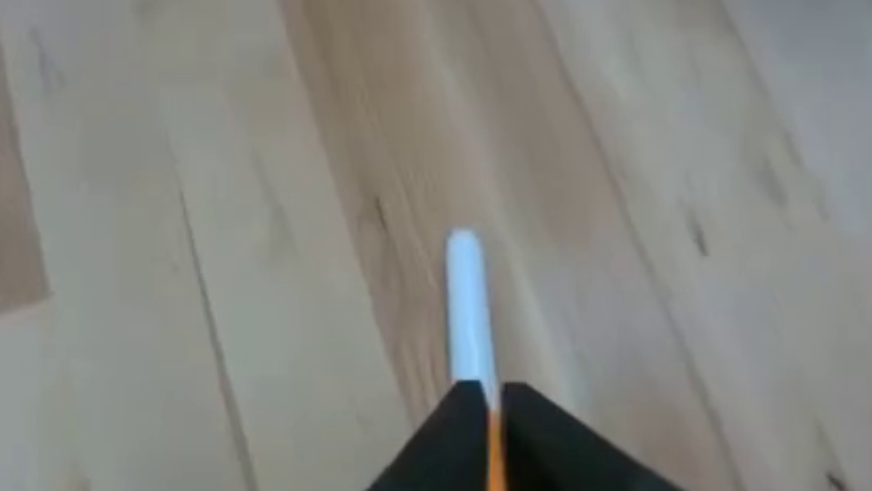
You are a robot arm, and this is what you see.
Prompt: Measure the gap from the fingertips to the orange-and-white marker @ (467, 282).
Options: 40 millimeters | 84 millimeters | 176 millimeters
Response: 84 millimeters

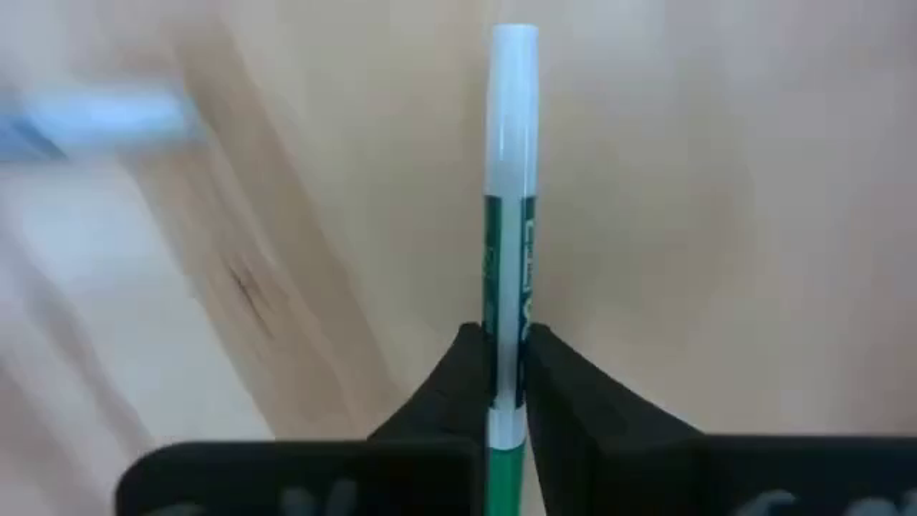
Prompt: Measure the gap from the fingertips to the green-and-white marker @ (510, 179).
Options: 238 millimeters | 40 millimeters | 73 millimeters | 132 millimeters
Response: 40 millimeters

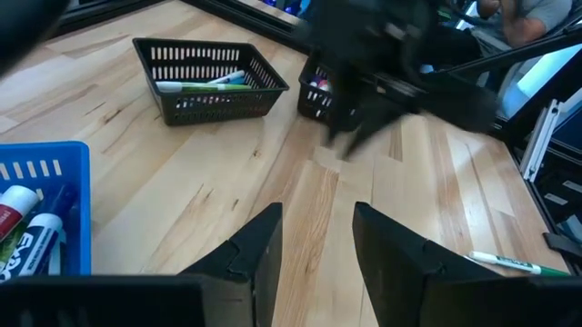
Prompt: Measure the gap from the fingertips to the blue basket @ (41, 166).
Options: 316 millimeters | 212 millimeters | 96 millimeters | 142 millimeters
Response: 212 millimeters

